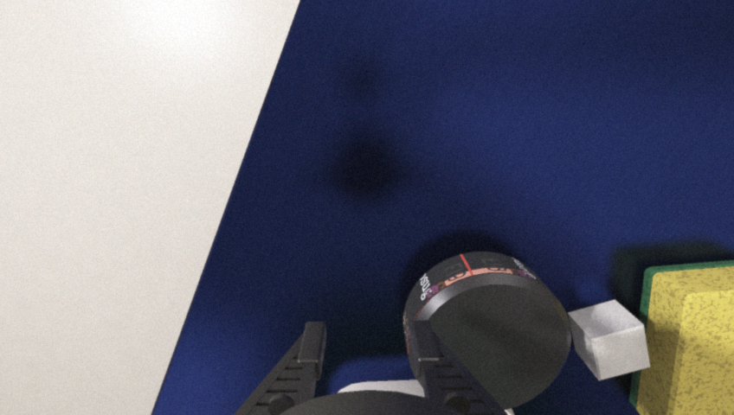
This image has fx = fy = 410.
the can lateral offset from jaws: Right 6.3 centimetres
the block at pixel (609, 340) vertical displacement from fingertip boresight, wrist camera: Down 5.1 centimetres
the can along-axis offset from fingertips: 5.8 centimetres
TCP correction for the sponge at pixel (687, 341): Right 16.5 centimetres, down 4.8 centimetres
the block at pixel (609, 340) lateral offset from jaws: Right 12.8 centimetres
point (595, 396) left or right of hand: Right
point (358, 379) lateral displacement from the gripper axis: Left 0.5 centimetres
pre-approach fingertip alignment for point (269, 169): Left 5.2 centimetres, up 3.5 centimetres
